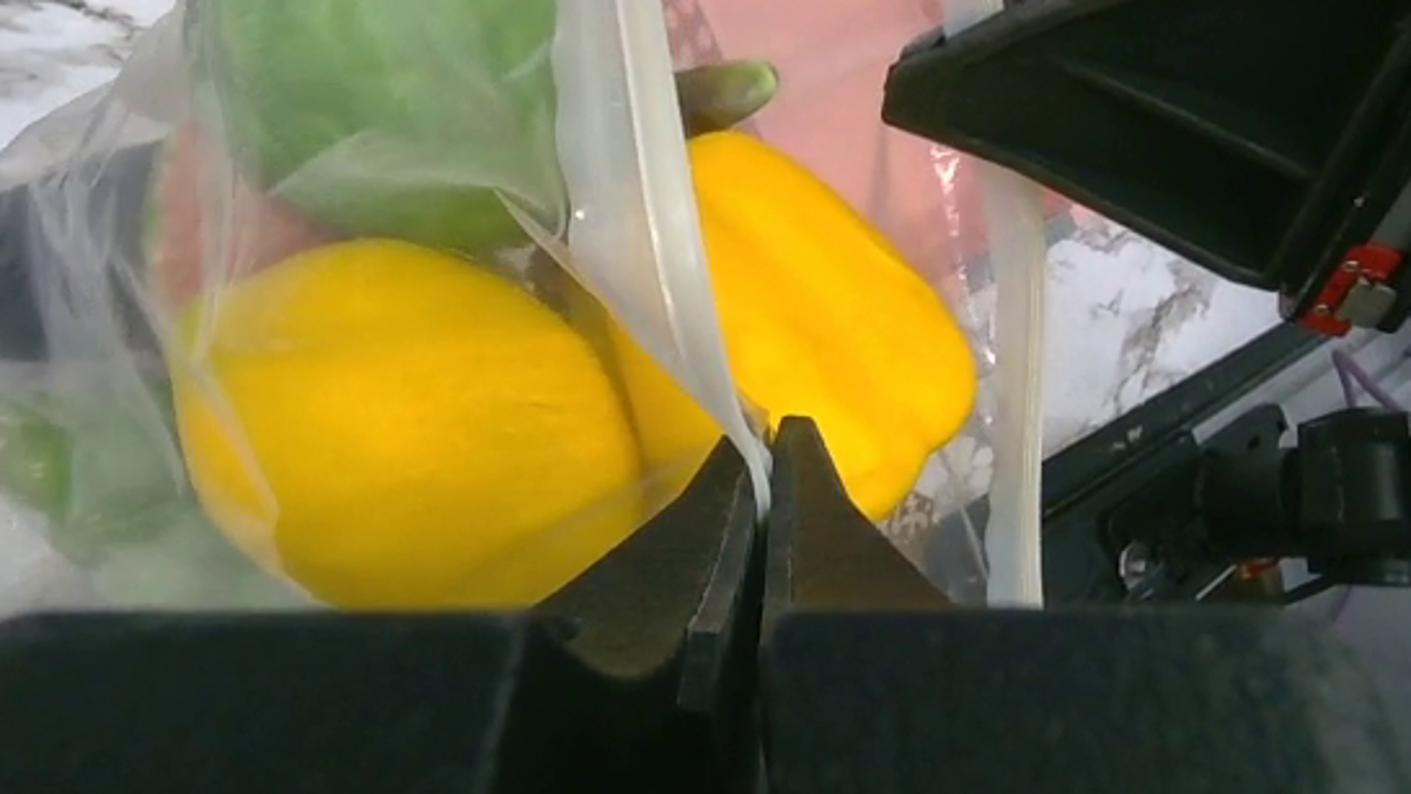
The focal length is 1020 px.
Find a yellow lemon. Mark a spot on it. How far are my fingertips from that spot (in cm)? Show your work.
Where the fingertips would meet: pixel (776, 433), depth ~ 14.9 cm
Yellow lemon: pixel (409, 440), depth ~ 16.1 cm
Forward = object depth - fingertip depth = 16.1 - 14.9 = 1.2 cm
Right of the fingertips ~ -5.9 cm
Down from the fingertips ~ 0.3 cm
Straight-line distance = sqrt(forward**2 + right**2 + down**2) = sqrt(1.2**2 + (-5.9)**2 + 0.3**2) = 6.0 cm
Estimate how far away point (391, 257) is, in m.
0.174
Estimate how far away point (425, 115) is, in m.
0.175
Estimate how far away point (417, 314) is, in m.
0.169
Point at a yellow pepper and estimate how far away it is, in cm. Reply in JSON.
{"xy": [846, 342], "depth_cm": 19.6}
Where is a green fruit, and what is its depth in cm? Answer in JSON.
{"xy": [368, 19], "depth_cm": 16.9}
